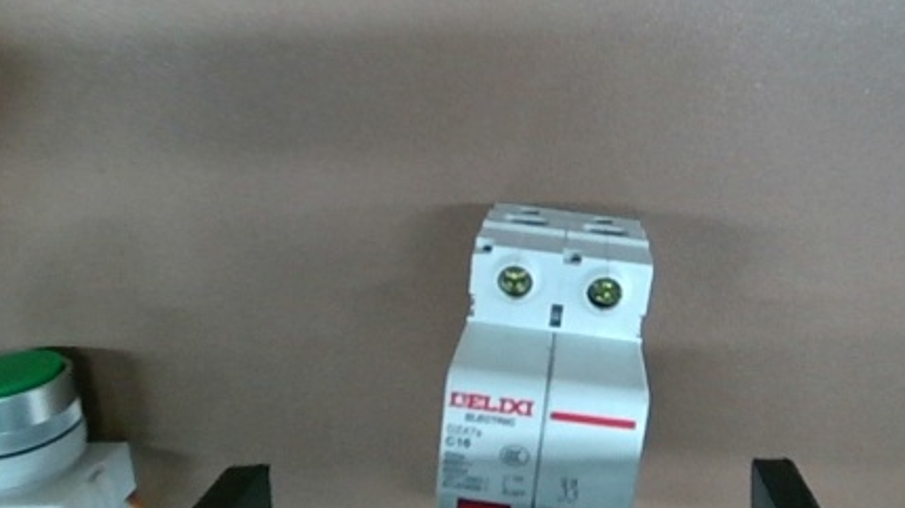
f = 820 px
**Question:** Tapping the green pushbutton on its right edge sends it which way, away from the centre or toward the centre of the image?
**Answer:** away from the centre

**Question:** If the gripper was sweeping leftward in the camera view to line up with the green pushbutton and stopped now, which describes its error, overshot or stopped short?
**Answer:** stopped short

